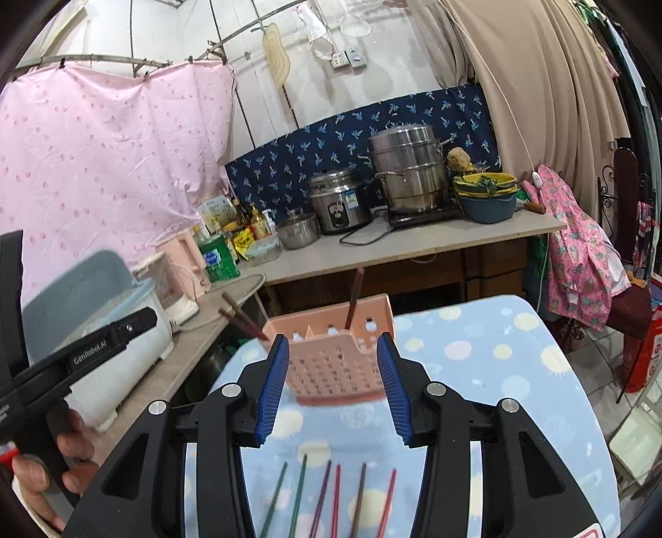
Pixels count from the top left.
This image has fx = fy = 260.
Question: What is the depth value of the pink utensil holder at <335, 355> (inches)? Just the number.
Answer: 12.9

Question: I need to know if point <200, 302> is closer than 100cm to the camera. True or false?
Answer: True

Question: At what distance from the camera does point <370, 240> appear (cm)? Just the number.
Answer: 91.3

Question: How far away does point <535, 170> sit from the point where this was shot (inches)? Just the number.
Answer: 32.6

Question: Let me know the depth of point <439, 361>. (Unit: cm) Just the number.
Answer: 38.3

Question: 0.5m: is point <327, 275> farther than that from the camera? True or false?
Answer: True

